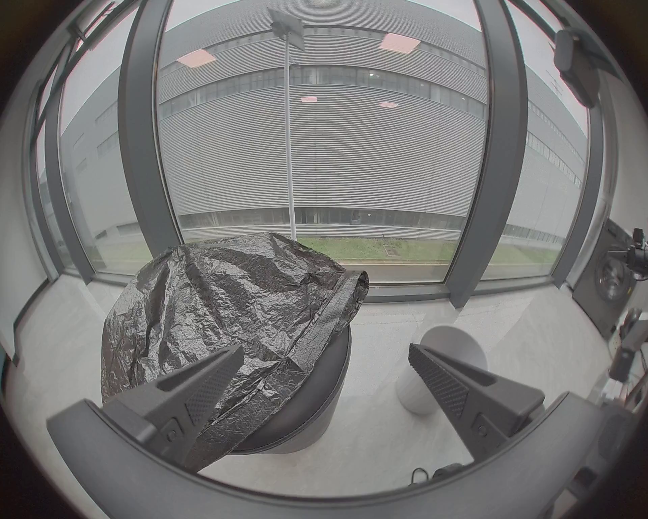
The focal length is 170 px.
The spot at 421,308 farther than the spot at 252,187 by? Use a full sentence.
The difference in camera distance, the spot at 421,308 minus the spot at 252,187, is 17.1 centimetres.

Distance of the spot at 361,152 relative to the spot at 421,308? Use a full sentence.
The estimated distance from the spot at 361,152 to the spot at 421,308 is 72.7 centimetres.

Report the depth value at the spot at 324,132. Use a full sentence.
As far as I can tell, the spot at 324,132 is 50.7 centimetres from the camera.

